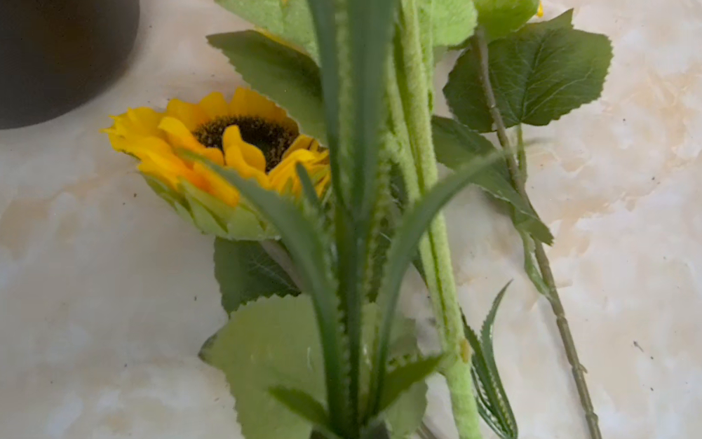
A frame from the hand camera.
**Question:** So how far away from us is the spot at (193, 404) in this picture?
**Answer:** around 170 mm

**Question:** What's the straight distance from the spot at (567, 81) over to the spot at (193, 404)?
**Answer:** around 190 mm

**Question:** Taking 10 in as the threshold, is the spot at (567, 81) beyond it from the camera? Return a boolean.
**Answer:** false

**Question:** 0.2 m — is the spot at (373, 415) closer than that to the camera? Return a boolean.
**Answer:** true

